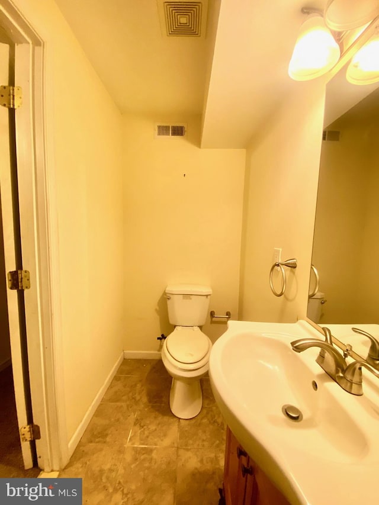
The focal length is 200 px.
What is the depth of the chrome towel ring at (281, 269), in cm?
109.3
